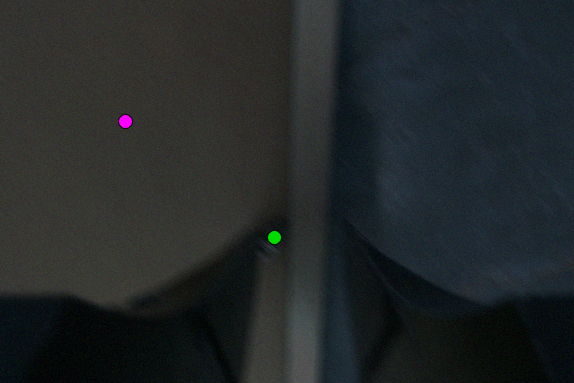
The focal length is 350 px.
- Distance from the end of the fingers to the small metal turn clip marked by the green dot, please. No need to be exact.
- Approx. 12mm
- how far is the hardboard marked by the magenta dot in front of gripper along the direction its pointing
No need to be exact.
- Approx. 31mm
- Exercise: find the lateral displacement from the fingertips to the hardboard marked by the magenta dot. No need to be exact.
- Left: 71mm
